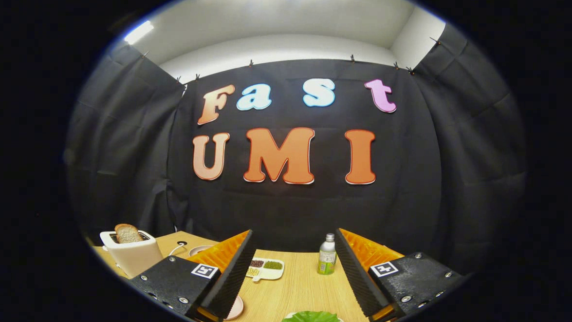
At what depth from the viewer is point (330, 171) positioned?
2.545 ft

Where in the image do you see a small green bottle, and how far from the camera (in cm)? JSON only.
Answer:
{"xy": [327, 260], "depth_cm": 40.4}

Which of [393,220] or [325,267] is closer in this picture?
[325,267]

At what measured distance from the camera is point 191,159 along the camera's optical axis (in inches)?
39.89

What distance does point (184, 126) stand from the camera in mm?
1090

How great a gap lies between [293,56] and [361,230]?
149.8 cm

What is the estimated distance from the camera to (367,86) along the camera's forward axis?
2.740 ft

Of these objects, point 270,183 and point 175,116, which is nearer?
point 270,183

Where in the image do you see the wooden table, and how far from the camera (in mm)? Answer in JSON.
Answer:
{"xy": [297, 286], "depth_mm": 347}

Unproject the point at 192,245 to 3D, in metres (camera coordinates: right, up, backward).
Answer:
(-0.479, -0.472, -0.590)

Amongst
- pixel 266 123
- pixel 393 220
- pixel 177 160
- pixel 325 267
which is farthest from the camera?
pixel 177 160

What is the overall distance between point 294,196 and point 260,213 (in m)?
0.221

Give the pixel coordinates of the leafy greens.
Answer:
(311, 321)

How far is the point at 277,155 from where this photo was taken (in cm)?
84.3

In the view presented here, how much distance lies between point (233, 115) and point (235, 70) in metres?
0.554

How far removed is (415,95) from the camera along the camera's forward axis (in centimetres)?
72.3

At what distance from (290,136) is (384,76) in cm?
86.0

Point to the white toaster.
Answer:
(132, 254)

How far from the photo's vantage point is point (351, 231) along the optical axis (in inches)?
27.32

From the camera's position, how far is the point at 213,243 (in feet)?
2.158

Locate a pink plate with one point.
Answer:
(235, 309)

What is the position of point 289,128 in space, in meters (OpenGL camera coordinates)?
(0.020, 0.204, -0.868)
